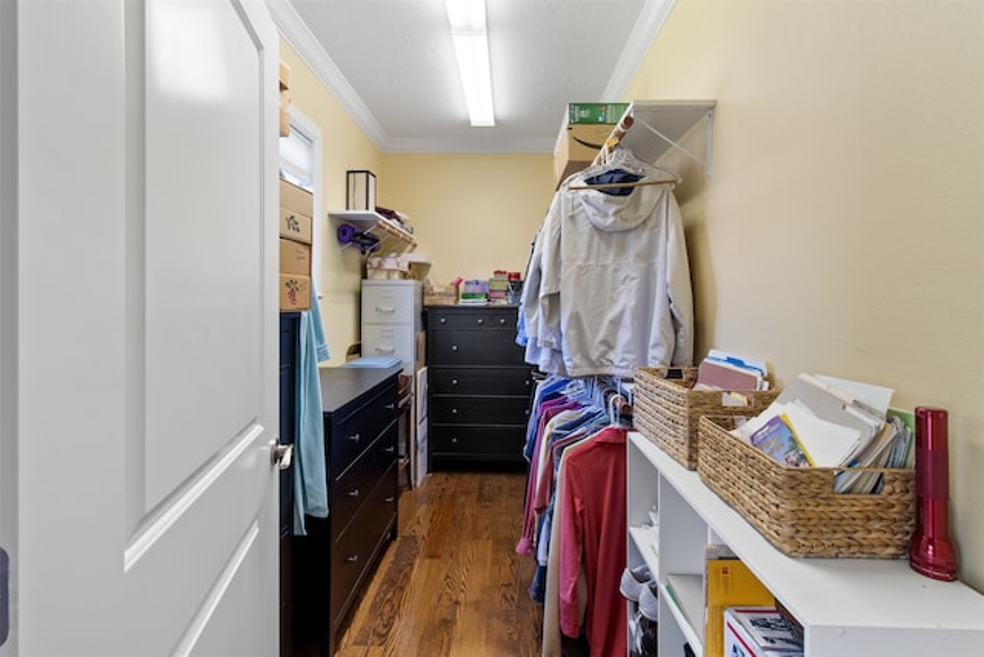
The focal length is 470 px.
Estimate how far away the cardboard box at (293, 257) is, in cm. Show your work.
Opposite edges: (295, 241), (295, 275)
True size ~ 10.7 cm
Apparent size = 275 - 241 = 34 px
Distance = focal length * true size / apparent size = 470 * 10.7 / 34 = 147.9 cm
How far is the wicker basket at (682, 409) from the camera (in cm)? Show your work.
Opposite edges: (631, 393), (778, 393)
True size ~ 35.6 cm
Apparent size = 778 - 631 = 147 px
Distance = focal length * true size / apparent size = 470 * 35.6 / 147 = 113.8 cm
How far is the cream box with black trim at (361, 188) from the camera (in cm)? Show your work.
Opposite edges: (361, 169), (361, 211)
True size ~ 30.0 cm
Apparent size = 211 - 169 = 42 px
Distance = focal length * true size / apparent size = 470 * 30.0 / 42 = 335.7 cm
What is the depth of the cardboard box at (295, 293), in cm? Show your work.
Opposite edges: (294, 275), (294, 311)
True size ~ 11.3 cm
Apparent size = 311 - 275 = 36 px
Distance = focal length * true size / apparent size = 470 * 11.3 / 36 = 147.5 cm
